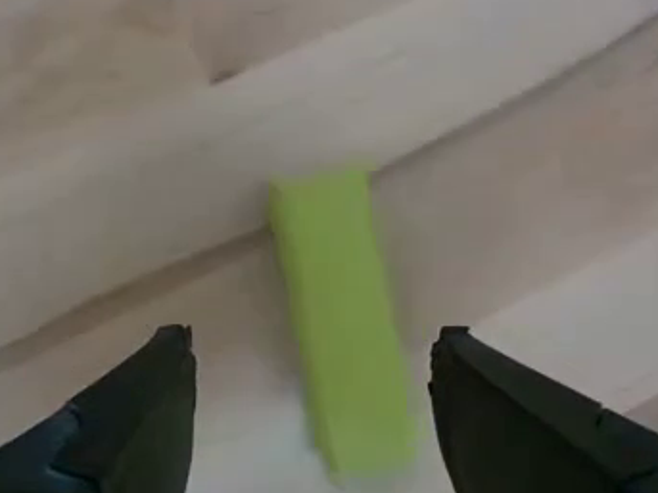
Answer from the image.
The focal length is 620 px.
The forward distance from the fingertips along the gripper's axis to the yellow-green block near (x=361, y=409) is 3.4 cm.
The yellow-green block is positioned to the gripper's right.
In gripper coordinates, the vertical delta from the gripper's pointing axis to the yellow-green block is 3.5 cm down.
